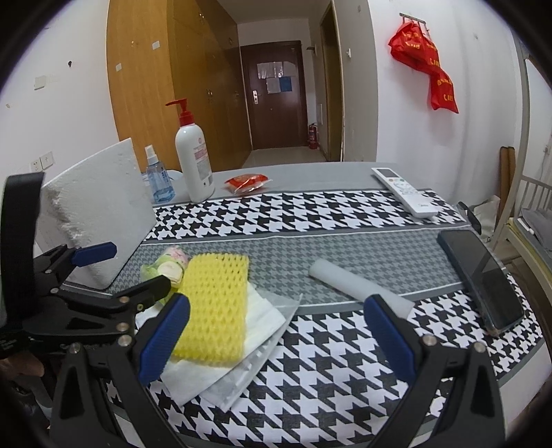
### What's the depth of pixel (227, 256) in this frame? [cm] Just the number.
21.0

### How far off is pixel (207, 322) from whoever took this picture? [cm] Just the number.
14.8

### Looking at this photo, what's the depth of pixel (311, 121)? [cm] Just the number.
332.7

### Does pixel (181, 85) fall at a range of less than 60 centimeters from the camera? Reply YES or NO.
NO

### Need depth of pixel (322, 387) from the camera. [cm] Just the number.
12.0

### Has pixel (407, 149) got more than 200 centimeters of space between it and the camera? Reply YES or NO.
NO

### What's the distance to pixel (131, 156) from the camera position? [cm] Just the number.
25.8

